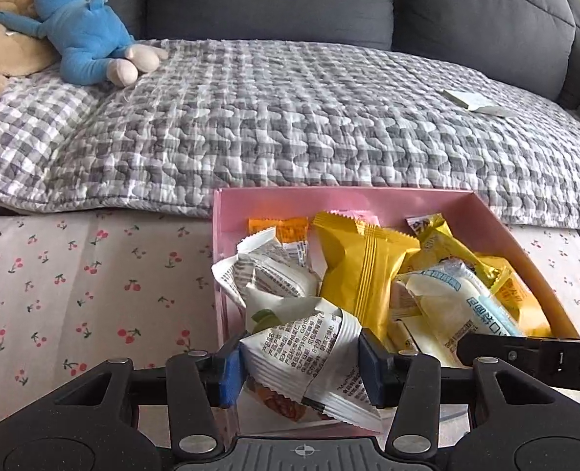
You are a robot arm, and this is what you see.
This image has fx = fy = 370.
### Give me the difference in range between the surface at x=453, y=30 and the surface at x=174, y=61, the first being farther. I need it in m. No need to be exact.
0.16 meters

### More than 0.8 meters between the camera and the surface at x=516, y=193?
No

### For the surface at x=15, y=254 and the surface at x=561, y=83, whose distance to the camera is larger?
The surface at x=561, y=83

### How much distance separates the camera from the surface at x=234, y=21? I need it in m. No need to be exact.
0.66 meters

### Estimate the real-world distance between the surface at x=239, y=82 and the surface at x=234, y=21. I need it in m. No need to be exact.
0.31 meters

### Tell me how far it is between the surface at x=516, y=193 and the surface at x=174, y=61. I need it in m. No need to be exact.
0.56 meters

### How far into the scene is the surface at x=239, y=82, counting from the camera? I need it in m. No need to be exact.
0.46 meters

